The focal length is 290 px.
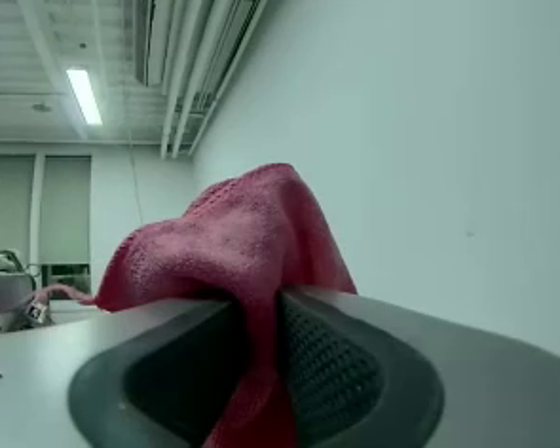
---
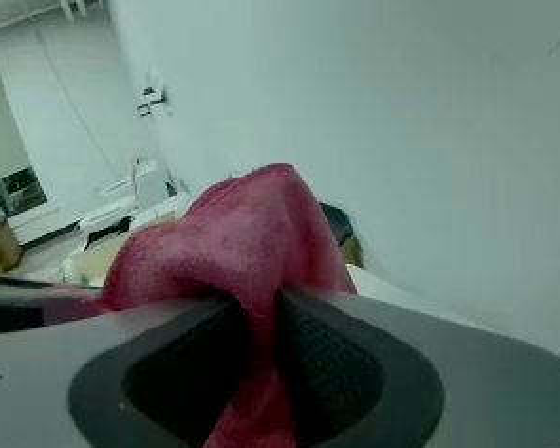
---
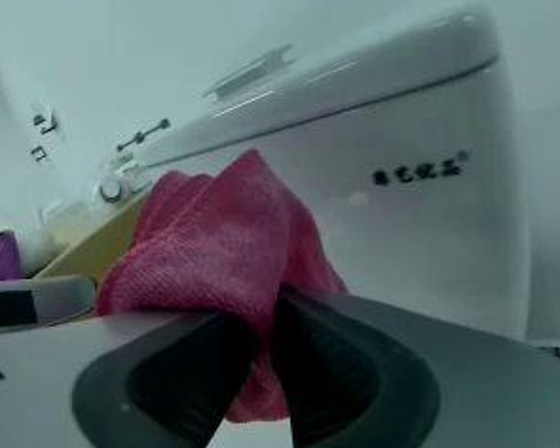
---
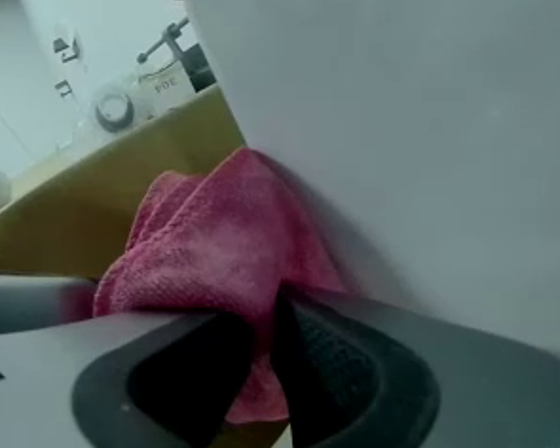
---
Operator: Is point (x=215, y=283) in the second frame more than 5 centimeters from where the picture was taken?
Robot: yes
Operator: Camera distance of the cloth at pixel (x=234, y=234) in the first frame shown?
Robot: roughly 10.8 centimeters
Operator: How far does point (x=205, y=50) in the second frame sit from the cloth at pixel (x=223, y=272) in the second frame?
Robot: roughly 73.1 centimeters
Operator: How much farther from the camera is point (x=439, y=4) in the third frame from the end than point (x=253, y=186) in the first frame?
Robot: 5.6 centimeters
